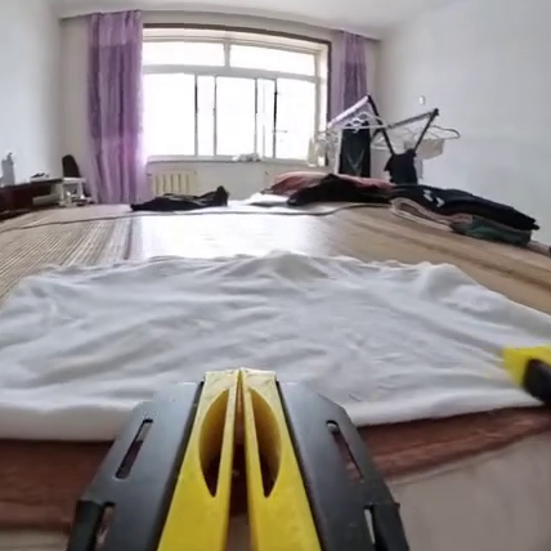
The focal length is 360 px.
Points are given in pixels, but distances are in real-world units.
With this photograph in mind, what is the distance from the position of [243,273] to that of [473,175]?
3.602 meters

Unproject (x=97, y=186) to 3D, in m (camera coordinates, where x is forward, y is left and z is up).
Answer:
(4.127, 2.087, 1.168)

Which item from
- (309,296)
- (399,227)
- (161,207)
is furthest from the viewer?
(161,207)

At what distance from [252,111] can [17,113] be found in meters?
2.834

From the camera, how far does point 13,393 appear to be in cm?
17.7

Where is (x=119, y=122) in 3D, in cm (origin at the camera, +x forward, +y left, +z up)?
(405.0, 177.1, 190.0)

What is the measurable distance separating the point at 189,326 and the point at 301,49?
17.560 ft

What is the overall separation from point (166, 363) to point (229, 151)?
478.7 centimetres

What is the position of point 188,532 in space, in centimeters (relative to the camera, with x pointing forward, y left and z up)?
(6.0, 1.7, -5.1)

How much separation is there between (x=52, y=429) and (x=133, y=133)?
462.6 centimetres

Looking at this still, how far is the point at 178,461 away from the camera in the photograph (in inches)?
3.12

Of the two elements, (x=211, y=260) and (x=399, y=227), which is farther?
(x=399, y=227)

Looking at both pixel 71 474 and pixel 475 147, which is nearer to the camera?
pixel 71 474

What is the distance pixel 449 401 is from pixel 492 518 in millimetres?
76

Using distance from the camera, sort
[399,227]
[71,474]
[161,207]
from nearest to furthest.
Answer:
[71,474], [399,227], [161,207]

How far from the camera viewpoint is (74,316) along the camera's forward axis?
310mm

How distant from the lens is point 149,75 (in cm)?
420.6

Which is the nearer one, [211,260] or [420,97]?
[211,260]

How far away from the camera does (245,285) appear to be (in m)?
0.425

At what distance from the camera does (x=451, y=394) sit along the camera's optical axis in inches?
8.44

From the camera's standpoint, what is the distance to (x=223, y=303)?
366 millimetres

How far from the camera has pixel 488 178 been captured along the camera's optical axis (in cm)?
315.2

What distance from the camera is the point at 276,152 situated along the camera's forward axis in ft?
15.932
